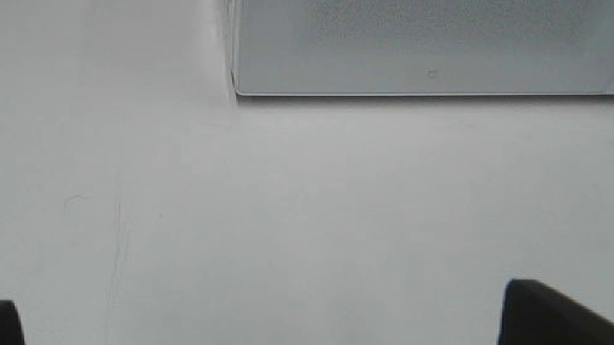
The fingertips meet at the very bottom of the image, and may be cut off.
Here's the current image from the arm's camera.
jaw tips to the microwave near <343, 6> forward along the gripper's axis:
0.403 m
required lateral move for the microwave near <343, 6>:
Right
